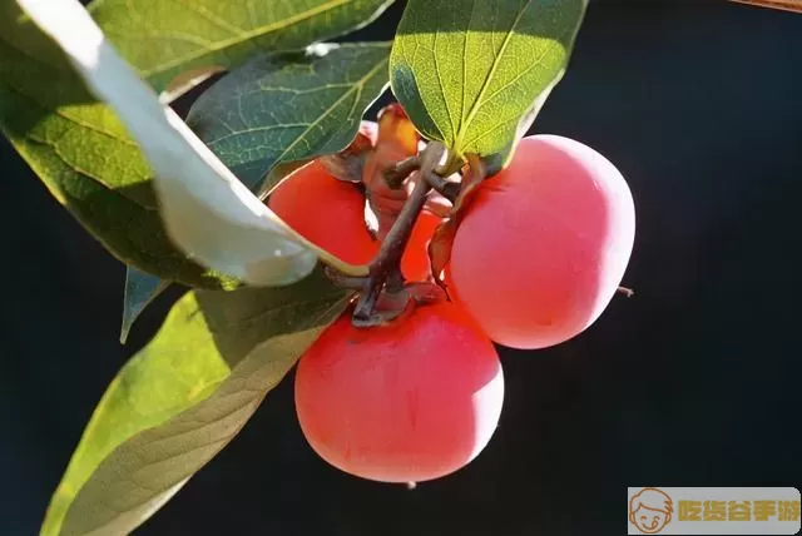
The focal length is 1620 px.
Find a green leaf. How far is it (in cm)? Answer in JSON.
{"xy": [290, 105], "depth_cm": 46.8}
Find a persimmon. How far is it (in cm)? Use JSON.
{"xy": [544, 243], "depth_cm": 41.3}
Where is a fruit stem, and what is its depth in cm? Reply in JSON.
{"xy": [396, 239], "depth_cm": 42.0}
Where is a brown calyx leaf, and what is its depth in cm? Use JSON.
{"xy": [384, 159], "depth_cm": 45.7}
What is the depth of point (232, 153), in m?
0.454
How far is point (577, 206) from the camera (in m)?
0.418
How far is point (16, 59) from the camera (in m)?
0.368
